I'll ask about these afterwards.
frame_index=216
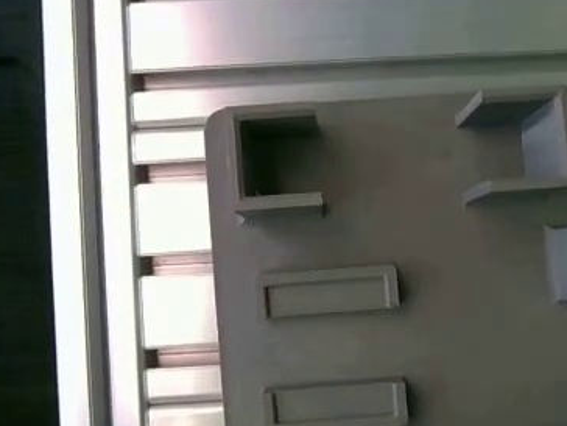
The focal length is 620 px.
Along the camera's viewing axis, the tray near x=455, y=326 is 25 cm out.
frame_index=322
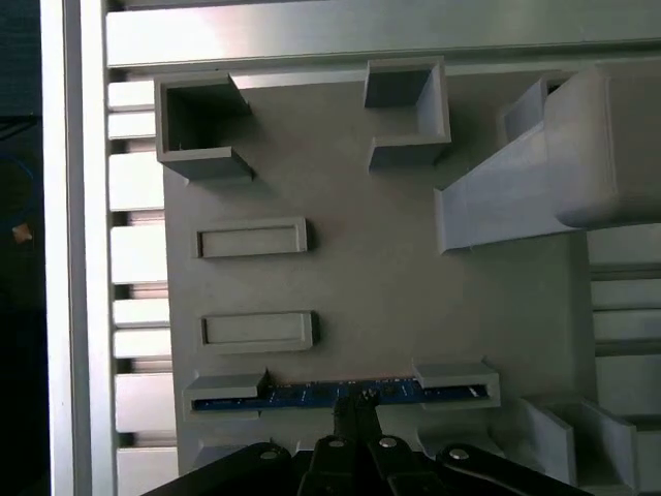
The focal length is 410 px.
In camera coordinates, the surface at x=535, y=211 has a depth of 11 cm.
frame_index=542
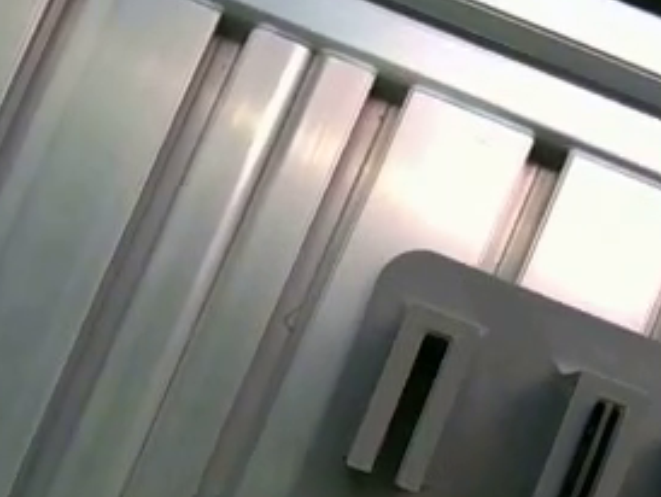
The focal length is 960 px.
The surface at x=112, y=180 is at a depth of 22 cm.
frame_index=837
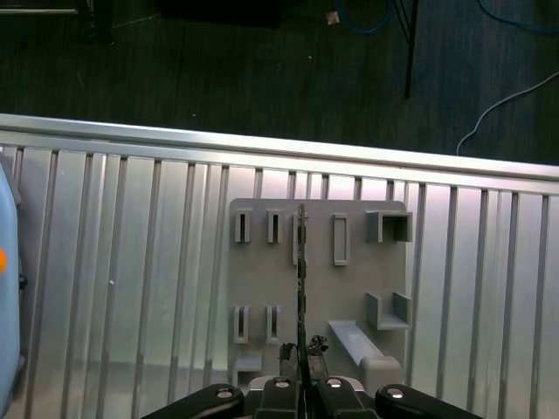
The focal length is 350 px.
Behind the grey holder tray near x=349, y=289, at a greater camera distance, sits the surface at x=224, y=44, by 82 cm.
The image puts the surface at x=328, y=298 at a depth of 40 cm.
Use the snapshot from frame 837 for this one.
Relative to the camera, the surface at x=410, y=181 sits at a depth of 42 cm.
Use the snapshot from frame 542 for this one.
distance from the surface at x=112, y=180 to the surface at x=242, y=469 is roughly 7 cm
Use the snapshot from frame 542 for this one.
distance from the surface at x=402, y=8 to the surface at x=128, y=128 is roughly 7 cm
